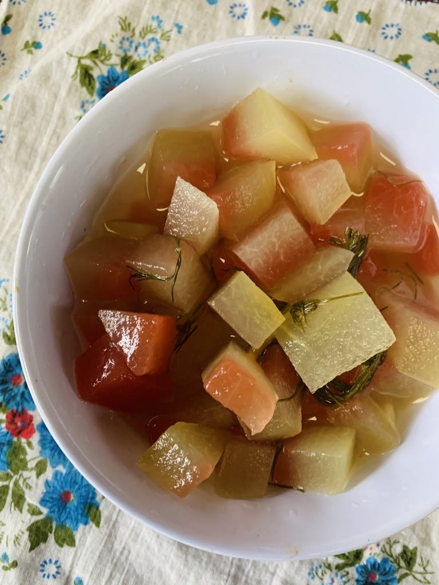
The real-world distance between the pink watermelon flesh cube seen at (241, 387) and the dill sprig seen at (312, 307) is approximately 1.3 inches.
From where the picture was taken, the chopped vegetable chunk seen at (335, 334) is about 10.2 inches away.
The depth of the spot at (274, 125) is 10.8 inches.
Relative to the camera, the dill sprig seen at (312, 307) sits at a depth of 10.3 inches.
